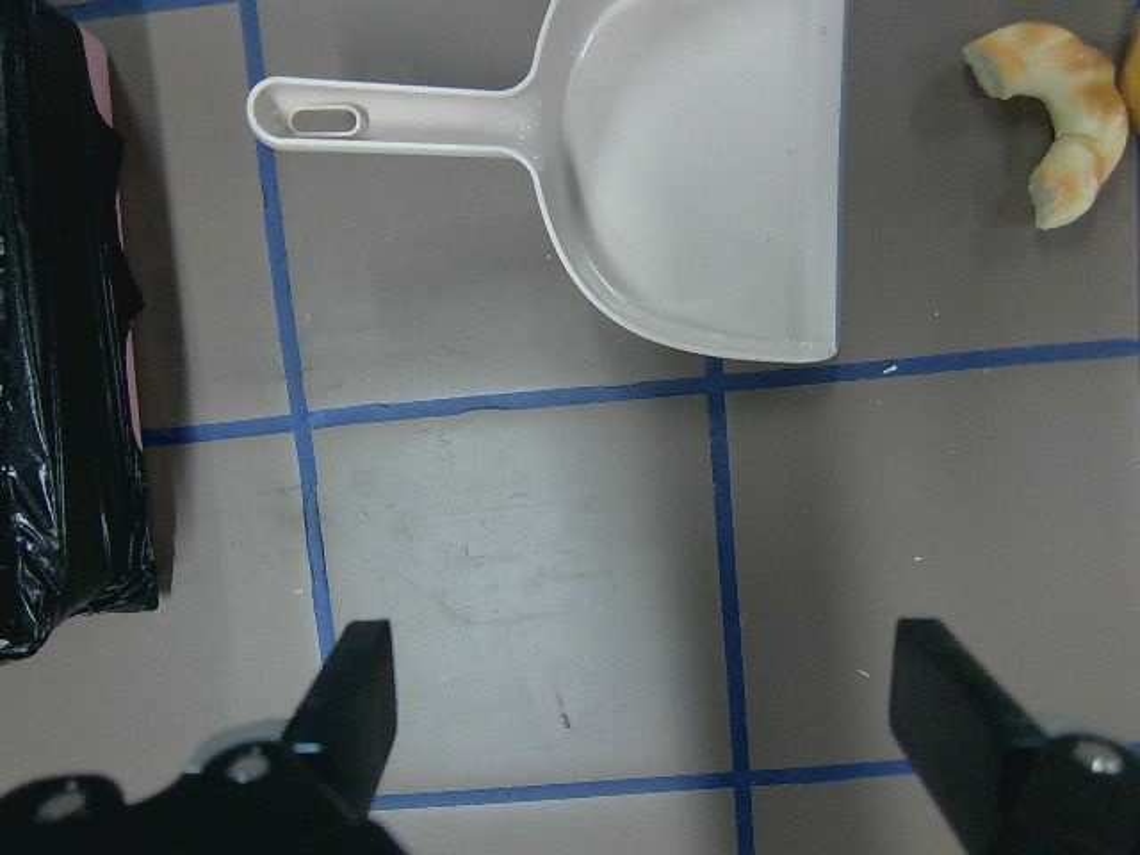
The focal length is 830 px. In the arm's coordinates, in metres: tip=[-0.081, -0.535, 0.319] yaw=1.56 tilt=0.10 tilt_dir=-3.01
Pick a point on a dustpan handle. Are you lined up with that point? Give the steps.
Dustpan handle: pixel (294, 114)
Where the gripper would land: (626, 435)
Offset right in the image ~ -0.149 m
Offset up in the image ~ 0.158 m
Image right, in the arm's axes = (cos(yaw), sin(yaw)) = (cos(1.56), sin(1.56)) = (0.011, 1.000)
Image up, in the arm's axes = (-sin(yaw), cos(yaw)) = (-1.000, 0.011)
Move = offset right * image right + offset up * image up = -0.149 * (0.011, 1.000) + 0.158 * (-1.000, 0.011) = (-0.160, -0.147) m
New position = tip + move = (-0.081, -0.535) + (-0.160, -0.147) = (-0.241, -0.682) m
Length of the move = sqrt((-0.160)**2 + (-0.147)**2) = 0.217 m
Lined up (within 0.02 m)? 0.217 >= 0.02, so no
